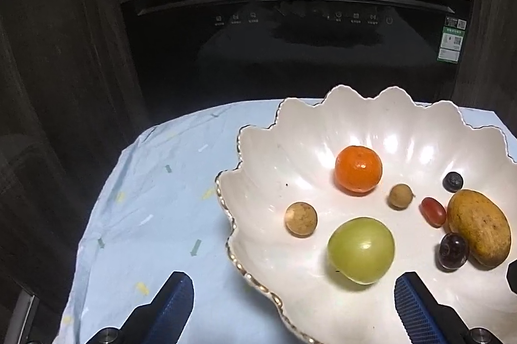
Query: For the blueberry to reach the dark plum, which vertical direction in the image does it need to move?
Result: down
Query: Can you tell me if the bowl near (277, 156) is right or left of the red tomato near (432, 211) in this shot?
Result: left
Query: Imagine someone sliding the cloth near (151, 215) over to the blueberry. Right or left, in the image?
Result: right
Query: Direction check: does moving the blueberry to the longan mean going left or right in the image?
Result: left
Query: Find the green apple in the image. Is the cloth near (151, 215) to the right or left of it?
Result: left
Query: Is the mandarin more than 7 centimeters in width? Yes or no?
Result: no
